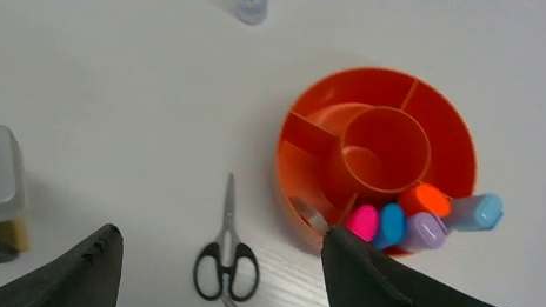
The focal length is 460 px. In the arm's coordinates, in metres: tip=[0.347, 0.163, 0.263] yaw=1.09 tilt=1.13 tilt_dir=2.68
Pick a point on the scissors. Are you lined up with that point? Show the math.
Scissors: at (213, 251)
Spot straight below the gripper: (238, 278)
Gap right in the image ≈ -0.022 m
Gap up in the image ≈ 0.023 m
Image right, in the arm's axes = (cos(yaw), sin(yaw)) = (cos(1.09), sin(1.09)) = (0.462, 0.887)
Image up, in the arm's axes = (-sin(yaw), cos(yaw)) = (-0.887, 0.462)
Move = gap right · image right + gap up · image up = -0.022 · (0.462, 0.887) + 0.023 · (-0.887, 0.462) = (-0.031, -0.009) m
Goal = tip + move = (0.347, 0.163) + (-0.031, -0.009) = (0.316, 0.154) m
Distance to move = √((-0.031)² + (-0.009)²) = 0.032 m
Lined up (within 0.02 m)? 0.032 ≥ 0.02, so no
